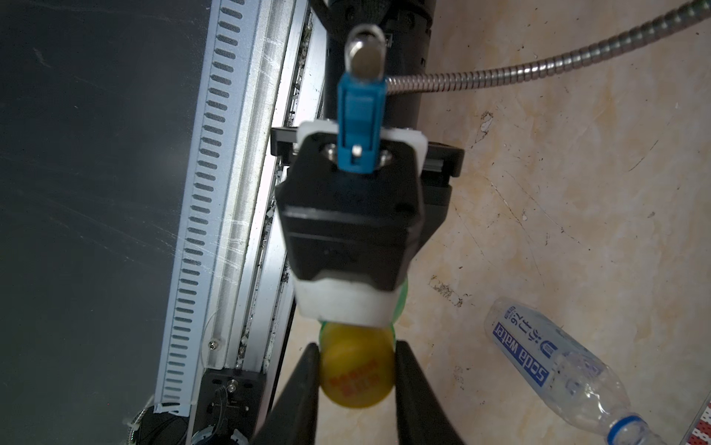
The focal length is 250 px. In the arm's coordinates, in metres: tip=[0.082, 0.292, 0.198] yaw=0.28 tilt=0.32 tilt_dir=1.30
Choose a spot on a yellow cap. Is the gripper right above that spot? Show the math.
Yellow cap: at (356, 348)
Spot straight below the gripper: (359, 361)
Offset right in the picture: about -0.003 m
Offset up in the picture: about 0.012 m
Picture right, in the arm's axes = (cos(yaw), sin(yaw)) = (cos(0.28), sin(0.28)) = (0.961, 0.276)
Picture up, in the arm's axes = (-sin(yaw), cos(yaw)) = (-0.276, 0.961)
Move = offset right * picture right + offset up * picture up = -0.003 * (0.961, 0.276) + 0.012 * (-0.276, 0.961) = (-0.006, 0.011) m
Target = tip + move = (0.082, 0.292) + (-0.006, 0.011) = (0.076, 0.303) m
Distance to move = sqrt((-0.006)^2 + 0.011^2) = 0.013 m
Lined up (within 0.02 m)? 0.013 < 0.02, so yes
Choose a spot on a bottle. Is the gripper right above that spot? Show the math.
Bottle: at (576, 383)
Spot straight below the gripper: (359, 361)
Offset right in the picture: about 0.203 m
Offset up in the picture: about -0.104 m
Picture right, in the arm's axes = (cos(yaw), sin(yaw)) = (cos(0.28), sin(0.28)) = (0.961, 0.276)
Picture up, in the arm's axes = (-sin(yaw), cos(yaw)) = (-0.276, 0.961)
Move = offset right * picture right + offset up * picture up = 0.203 * (0.961, 0.276) + (-0.104) * (-0.276, 0.961) = (0.224, -0.044) m
Target = tip + move = (0.082, 0.292) + (0.224, -0.044) = (0.306, 0.248) m
Distance to move = sqrt(0.224^2 + (-0.044)^2) = 0.228 m
Lined up (within 0.02 m)? 0.228 >= 0.02, so no
